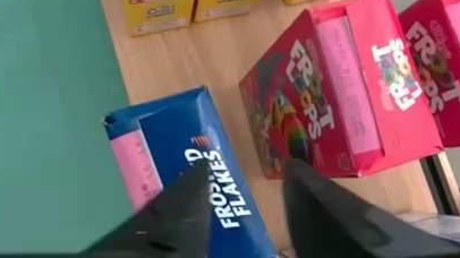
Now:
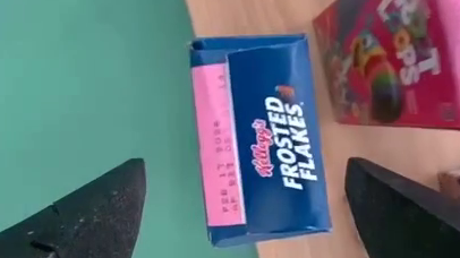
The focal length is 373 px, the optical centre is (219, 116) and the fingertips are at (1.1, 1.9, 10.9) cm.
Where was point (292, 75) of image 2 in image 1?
[203, 124]
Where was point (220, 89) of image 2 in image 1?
[140, 155]
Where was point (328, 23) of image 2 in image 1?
[250, 85]
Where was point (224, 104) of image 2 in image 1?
[147, 167]
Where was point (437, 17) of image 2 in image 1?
[328, 79]
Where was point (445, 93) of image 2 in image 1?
[340, 144]
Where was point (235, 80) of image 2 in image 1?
[151, 142]
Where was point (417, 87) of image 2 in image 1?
[320, 140]
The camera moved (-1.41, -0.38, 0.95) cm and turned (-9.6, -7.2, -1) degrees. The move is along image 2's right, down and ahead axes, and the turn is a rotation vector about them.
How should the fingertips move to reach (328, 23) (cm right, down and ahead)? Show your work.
In image 1: (250, 85)
Lens distortion: small
Without the rotation = (250, 85) rotated by (9.6, 7.2, 1) degrees = (301, 20)
Parallax in x = 301 - 328 = -27 px
Pixels from centre = 301 - 219 = 82 px
Depth = (focal length * move right - pixels from centre * move ahead) / parallax = (373 * (-1.41) - 82 * 0.95) / (-27) = (-525.93 - 77.9) / (-27) = -603.83 / (-27) = 22.4 cm
Right of the camera = (x - centre x) * depth / focal length = (328 - 219) * 22.4 / 373 = 6.5 cm
Down from the camera = (y - centre y) * depth / focal length = (23 - 116) * 22.4 / 373 = -5.6 cm
Offset = (right, down, depth) - fingertips = (6.5, -5.6, 22.4) - (1.1, 1.9, 10.9) = (5.4, -7.5, 11.5) cm
Between the fingers? no
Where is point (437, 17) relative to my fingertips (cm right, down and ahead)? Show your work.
In image 1: (328, 79)
Lens distortion: small
Without the rotation = (328, 79) rotated by (9.6, 7.2, 1) degrees = (387, 13)
Parallax in x = 387 - 437 = -50 px
Pixels from centre = 387 - 219 = 168 px
Depth = (focal length * move right - pixels from centre * move ahead) / parallax = (373 * (-1.41) - 168 * 0.95) / (-50) = (-525.93 - 159.6) / (-50) = -685.53 / (-50) = 13.7 cm
Right of the camera = (x - centre x) * depth / focal length = (437 - 219) * 13.7 / 373 = 8.0 cm
Down from the camera = (y - centre y) * depth / focal length = (17 - 116) * 13.7 / 373 = -3.6 cm
Offset = (right, down, depth) - fingertips = (8.0, -3.6, 13.7) - (1.1, 1.9, 10.9) = (6.9, -5.5, 2.8) cm
Between the fingers? no
